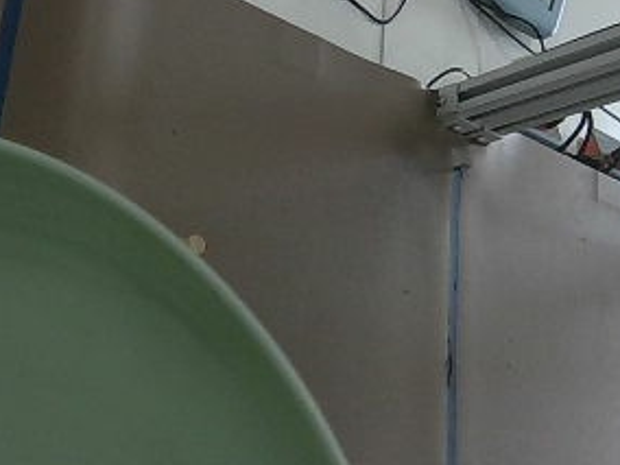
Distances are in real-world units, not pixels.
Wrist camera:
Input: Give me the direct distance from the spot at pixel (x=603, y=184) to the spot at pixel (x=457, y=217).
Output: 23.9cm.
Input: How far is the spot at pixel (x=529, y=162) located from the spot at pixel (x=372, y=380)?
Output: 29.6cm.
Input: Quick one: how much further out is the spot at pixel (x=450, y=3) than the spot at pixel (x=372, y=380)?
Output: 32.3cm.
